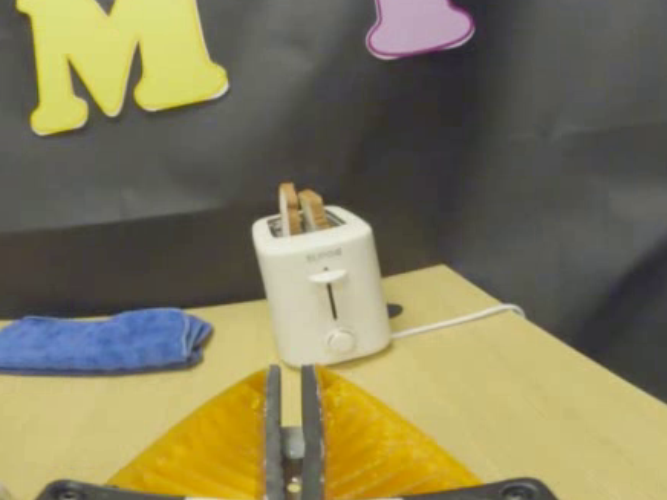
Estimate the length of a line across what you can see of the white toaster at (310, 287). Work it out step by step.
Physical size ≈ 12.4 cm
Endpoints: (267, 297), (380, 272)
Size in the image = √((380 - 267)² + (297 - 272)²) = 116 px
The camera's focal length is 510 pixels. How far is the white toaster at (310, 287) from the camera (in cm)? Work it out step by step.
Depth = focal length × physical size / size in the image = 510 × 12.4 / 116 = 54.5 cm
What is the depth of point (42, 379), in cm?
57.5
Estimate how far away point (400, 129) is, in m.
0.746
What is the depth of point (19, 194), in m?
0.832
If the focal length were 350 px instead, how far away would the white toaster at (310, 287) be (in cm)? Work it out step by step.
Depth = focal length × physical size / size in the image = 350 × 12.4 / 116 = 37.4 cm
